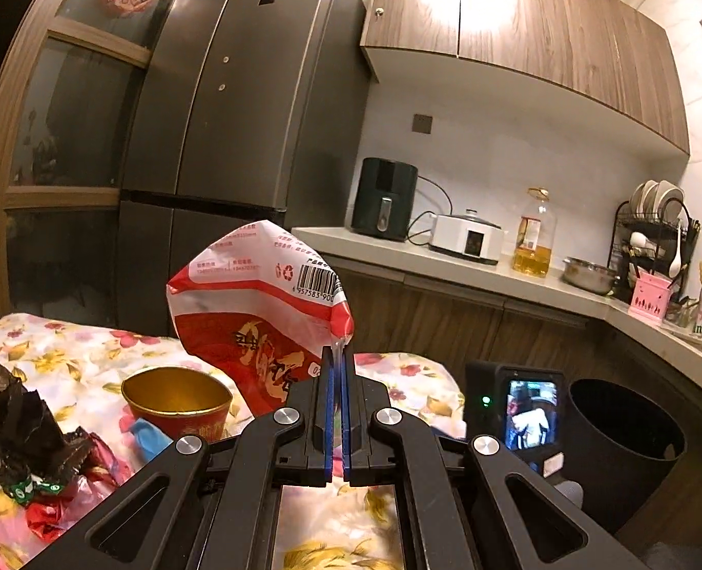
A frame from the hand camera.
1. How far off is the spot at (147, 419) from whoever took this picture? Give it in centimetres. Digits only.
15.8
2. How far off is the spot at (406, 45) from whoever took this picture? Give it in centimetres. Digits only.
87.9
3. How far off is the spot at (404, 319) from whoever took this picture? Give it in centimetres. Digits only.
85.8
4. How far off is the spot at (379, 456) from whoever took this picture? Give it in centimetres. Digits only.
7.4
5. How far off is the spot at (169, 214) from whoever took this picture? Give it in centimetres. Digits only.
83.7
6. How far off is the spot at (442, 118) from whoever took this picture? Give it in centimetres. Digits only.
122.3
